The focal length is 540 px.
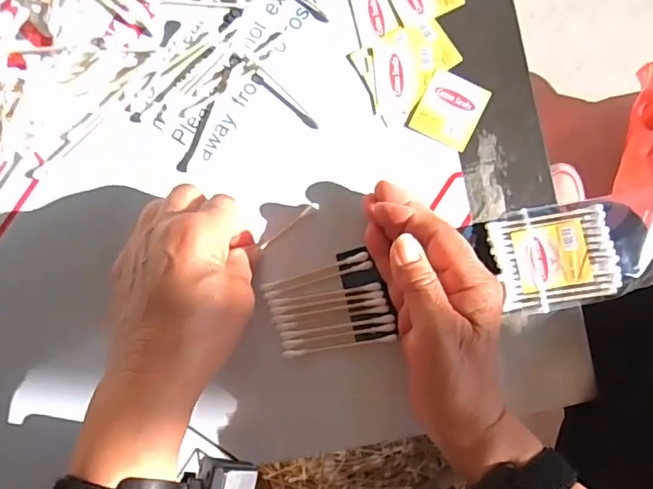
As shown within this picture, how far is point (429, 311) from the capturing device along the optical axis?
0.886ft

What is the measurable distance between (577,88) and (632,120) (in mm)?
109

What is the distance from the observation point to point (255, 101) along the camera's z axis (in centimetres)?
36.9

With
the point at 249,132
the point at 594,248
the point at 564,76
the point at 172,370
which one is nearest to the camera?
the point at 172,370

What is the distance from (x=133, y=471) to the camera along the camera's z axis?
243mm

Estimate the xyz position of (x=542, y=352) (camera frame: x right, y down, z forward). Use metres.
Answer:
(0.139, 0.070, 0.334)

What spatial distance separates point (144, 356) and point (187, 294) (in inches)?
1.40

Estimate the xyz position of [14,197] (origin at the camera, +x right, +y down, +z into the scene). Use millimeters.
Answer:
(-205, -30, 377)

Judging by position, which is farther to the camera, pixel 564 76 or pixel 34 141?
pixel 564 76

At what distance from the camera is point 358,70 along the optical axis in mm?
364

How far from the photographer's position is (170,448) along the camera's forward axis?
259 mm

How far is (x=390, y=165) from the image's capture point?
35.6 cm

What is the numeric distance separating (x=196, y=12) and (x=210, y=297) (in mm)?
208

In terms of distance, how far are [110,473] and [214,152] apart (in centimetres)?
20.7

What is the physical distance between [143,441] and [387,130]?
0.23 metres

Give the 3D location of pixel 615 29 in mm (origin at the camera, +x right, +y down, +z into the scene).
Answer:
(444, -330, 821)

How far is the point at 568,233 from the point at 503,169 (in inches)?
2.30

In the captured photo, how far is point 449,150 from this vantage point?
35.4 cm

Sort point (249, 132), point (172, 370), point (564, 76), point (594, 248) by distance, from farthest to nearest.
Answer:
point (564, 76), point (249, 132), point (594, 248), point (172, 370)

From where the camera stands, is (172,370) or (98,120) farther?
(98,120)

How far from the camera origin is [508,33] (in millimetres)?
358

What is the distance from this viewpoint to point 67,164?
14.88 inches

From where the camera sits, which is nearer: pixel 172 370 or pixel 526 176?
pixel 172 370
